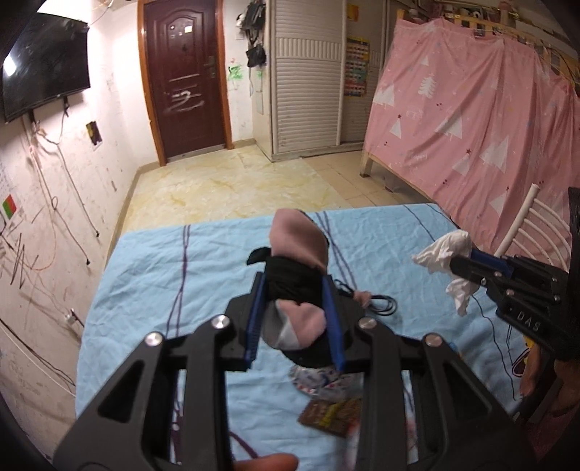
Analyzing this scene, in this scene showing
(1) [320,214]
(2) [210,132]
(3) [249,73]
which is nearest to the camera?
(1) [320,214]

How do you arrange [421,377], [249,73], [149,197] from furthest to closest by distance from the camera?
[249,73], [149,197], [421,377]

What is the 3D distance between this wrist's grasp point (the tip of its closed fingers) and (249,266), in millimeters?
147

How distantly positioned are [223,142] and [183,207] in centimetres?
114.9

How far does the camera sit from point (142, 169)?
2085 mm

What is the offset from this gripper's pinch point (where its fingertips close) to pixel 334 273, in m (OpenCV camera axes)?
(0.049, 0.019, 0.131)

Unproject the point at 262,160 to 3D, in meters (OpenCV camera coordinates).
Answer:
(-0.310, -0.695, 2.181)

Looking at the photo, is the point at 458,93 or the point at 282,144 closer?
the point at 458,93

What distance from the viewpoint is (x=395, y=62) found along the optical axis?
1232mm

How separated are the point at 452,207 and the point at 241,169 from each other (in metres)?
1.803

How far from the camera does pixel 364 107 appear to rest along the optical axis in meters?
2.163

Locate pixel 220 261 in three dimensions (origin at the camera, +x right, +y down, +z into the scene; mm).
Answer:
(-92, 41, 271)

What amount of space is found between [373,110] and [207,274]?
1.823 metres

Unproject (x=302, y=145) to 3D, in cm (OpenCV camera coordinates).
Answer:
(9.4, -84.7, 217.1)

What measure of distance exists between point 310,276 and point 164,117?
258.5cm

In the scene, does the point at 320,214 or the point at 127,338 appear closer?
the point at 127,338

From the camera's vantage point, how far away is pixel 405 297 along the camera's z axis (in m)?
0.233

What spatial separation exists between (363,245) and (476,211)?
48.33 inches

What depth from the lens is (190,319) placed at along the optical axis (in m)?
0.208

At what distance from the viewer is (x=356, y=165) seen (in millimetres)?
2135

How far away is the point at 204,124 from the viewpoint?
216.6 cm

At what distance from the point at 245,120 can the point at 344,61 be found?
127.9 centimetres

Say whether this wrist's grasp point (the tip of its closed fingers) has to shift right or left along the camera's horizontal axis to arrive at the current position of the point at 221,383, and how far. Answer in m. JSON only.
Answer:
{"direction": "left", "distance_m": 0.021}

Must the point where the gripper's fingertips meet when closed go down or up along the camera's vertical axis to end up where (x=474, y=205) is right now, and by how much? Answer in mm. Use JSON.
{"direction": "up", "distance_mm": 177}

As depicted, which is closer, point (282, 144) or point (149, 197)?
point (149, 197)

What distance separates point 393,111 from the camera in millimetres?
1405

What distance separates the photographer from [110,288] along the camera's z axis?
0.219 metres
